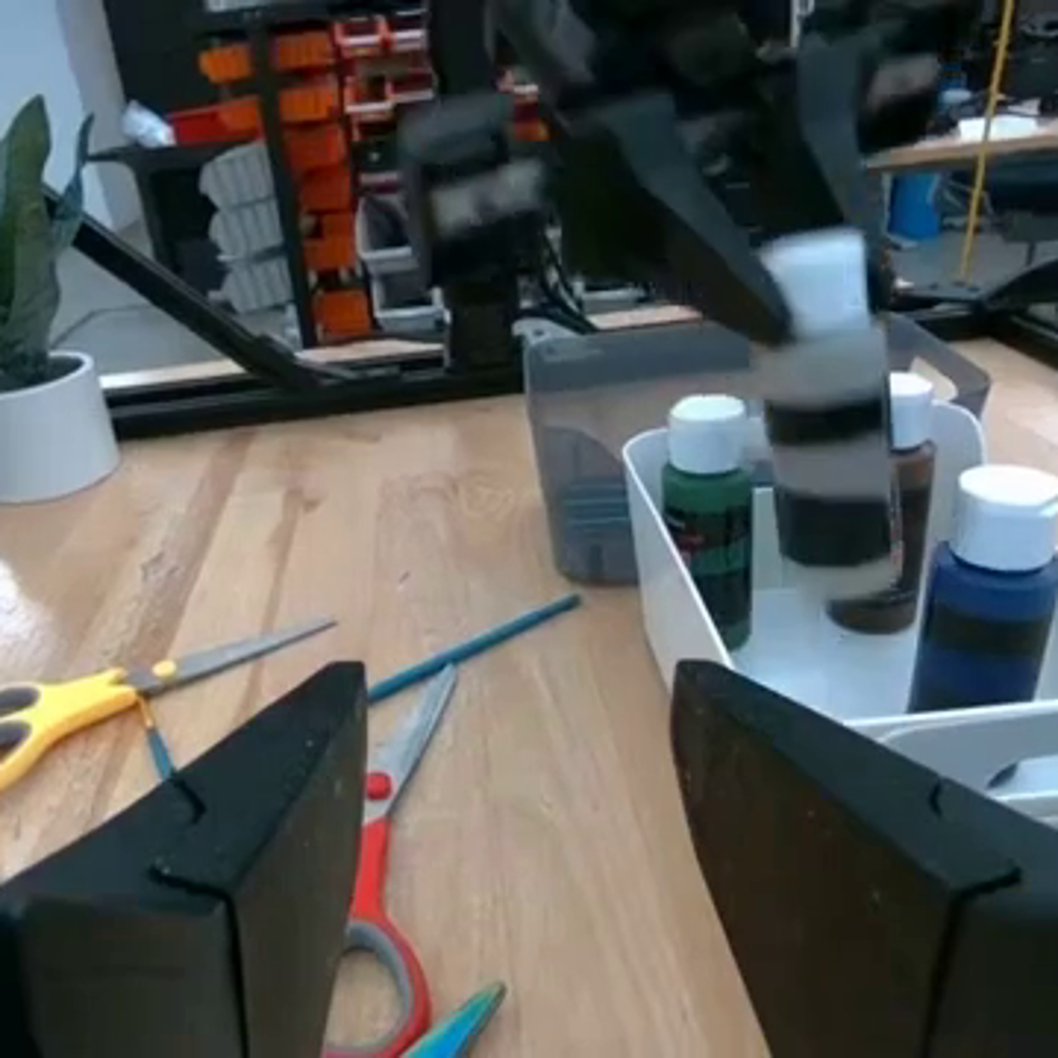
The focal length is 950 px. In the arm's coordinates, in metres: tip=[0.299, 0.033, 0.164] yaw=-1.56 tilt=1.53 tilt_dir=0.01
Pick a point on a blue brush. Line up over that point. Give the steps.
Blue brush: at (542, 615)
Where the gripper would land: below the picture
Offset right in the picture: about 0.026 m
Offset up in the picture: about 0.281 m
Picture right, in the arm's axes = (cos(yaw), sin(yaw)) = (cos(-1.56), sin(-1.56)) = (0.011, -1.000)
Picture up, in the arm's axes = (-sin(yaw), cos(yaw)) = (1.000, 0.011)
Move = offset right * picture right + offset up * picture up = 0.026 * (0.011, -1.000) + 0.281 * (1.000, 0.011) = (0.281, -0.023) m
Goal = tip + move = (0.299, 0.033) + (0.281, -0.023) = (0.580, 0.010) m
Length of the move = sqrt(0.281^2 + (-0.023)^2) = 0.282 m
Lined up before the move (within 0.02 m)? 0.282 >= 0.02, so no
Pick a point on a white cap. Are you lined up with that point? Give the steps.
White cap: at (1012, 498)
Where the gripper would land: below the picture
Offset right in the picture: about 0.152 m
Offset up in the picture: about 0.155 m
Picture right, in the arm's axes = (cos(yaw), sin(yaw)) = (cos(-1.56), sin(-1.56)) = (0.011, -1.000)
Picture up, in the arm's axes = (-sin(yaw), cos(yaw)) = (1.000, 0.011)
Move = offset right * picture right + offset up * picture up = 0.152 * (0.011, -1.000) + 0.155 * (1.000, 0.011) = (0.157, -0.150) m
Goal = tip + move = (0.299, 0.033) + (0.157, -0.150) = (0.456, -0.117) m
Length of the move = sqrt(0.157^2 + (-0.150)^2) = 0.217 m
Lined up (within 0.02 m)? 0.217 >= 0.02, so no
